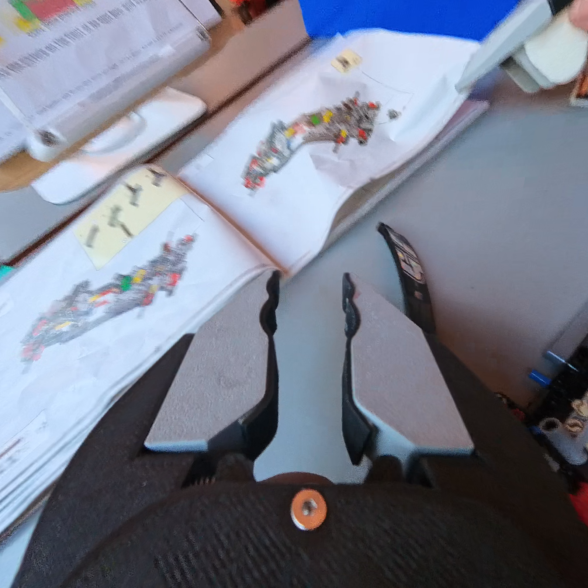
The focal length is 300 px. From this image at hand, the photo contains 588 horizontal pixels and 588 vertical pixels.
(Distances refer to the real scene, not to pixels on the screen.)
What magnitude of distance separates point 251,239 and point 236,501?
8.38 inches

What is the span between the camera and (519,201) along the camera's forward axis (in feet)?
0.69

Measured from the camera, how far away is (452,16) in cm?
32.1

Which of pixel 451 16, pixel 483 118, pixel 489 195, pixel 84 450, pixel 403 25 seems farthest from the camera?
pixel 403 25

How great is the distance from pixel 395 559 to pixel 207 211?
24.0 cm

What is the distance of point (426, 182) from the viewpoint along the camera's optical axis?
241 millimetres

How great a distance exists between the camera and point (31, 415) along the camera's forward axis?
0.20 meters

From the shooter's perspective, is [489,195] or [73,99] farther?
[73,99]

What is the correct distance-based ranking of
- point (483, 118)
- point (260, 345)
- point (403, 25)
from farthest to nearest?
1. point (403, 25)
2. point (483, 118)
3. point (260, 345)

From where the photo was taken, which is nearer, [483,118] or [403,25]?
[483,118]

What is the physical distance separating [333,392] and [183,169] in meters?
0.28

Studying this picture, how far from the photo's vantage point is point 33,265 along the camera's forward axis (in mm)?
291

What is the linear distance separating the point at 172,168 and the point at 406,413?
36.0cm

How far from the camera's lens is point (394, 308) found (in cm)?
10.3

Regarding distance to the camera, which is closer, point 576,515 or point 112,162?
point 576,515

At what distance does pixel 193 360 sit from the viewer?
0.09 m

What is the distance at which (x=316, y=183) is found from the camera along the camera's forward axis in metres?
0.26

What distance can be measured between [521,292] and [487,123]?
0.597 ft

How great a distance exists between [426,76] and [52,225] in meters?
0.39

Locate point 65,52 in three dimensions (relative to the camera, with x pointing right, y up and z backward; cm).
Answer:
(-19.4, 20.6, -27.5)

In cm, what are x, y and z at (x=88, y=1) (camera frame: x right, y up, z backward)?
(-18.0, 25.7, -28.3)

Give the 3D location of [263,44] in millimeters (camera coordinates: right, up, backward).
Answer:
(-45, 391, -483)

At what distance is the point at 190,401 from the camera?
0.241ft
